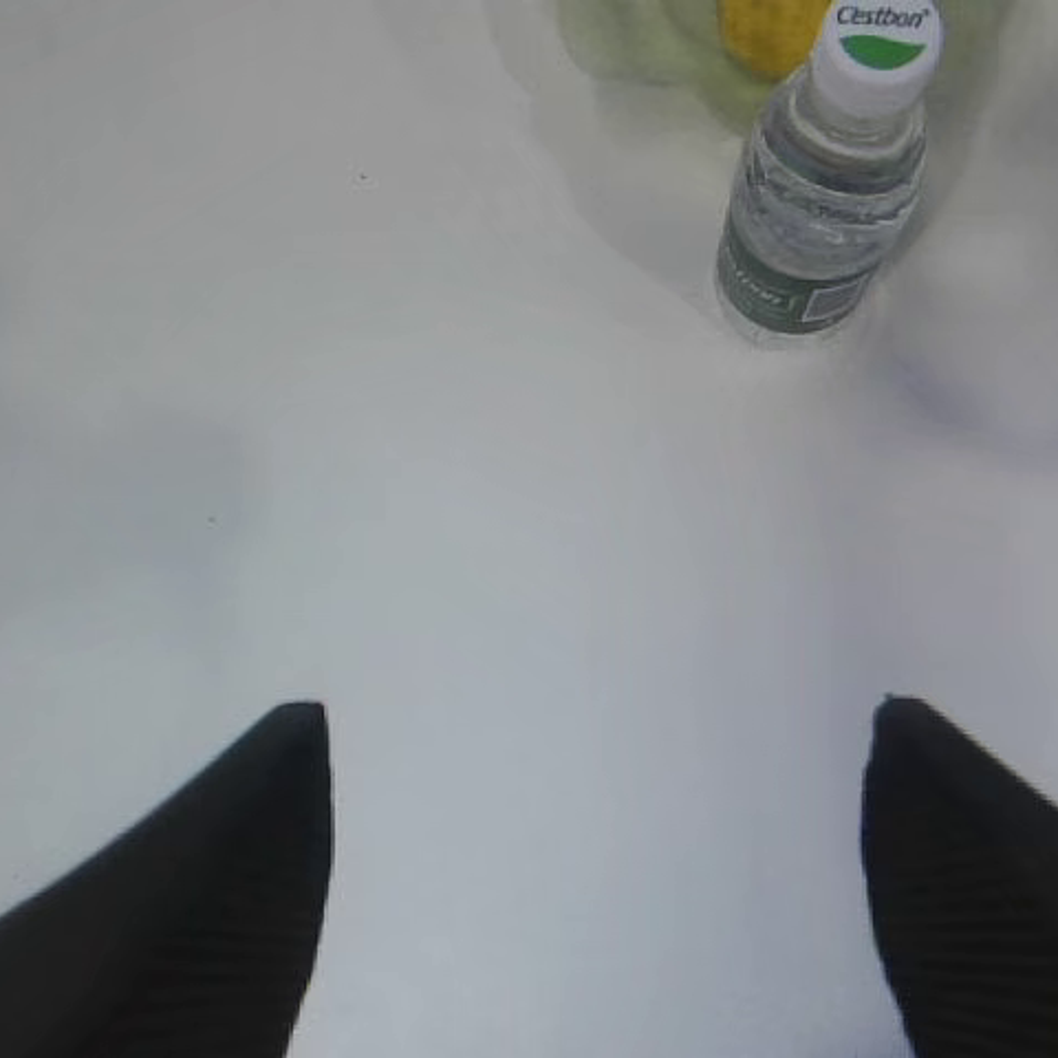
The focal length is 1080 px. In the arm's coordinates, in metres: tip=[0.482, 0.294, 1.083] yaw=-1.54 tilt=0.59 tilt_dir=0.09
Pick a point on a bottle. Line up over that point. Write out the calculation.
Bottle: at (829, 175)
Spot straight below the gripper: (615, 750)
Offset right in the image ≈ 0.065 m
Offset up in the image ≈ 0.171 m
Image right, in the arm's axes = (cos(yaw), sin(yaw)) = (cos(-1.54), sin(-1.54)) = (0.031, -1.000)
Image up, in the arm's axes = (-sin(yaw), cos(yaw)) = (1.000, 0.031)
Move = offset right × image right + offset up × image up = 0.065 × (0.031, -1.000) + 0.171 × (1.000, 0.031) = (0.173, -0.060) m
Target = tip + move = (0.482, 0.294) + (0.173, -0.060) = (0.655, 0.234) m
Distance to move = √(0.173² + (-0.060)²) = 0.183 m
Lined up to begin with (within 0.02 m)? 0.183 ≥ 0.02, so no
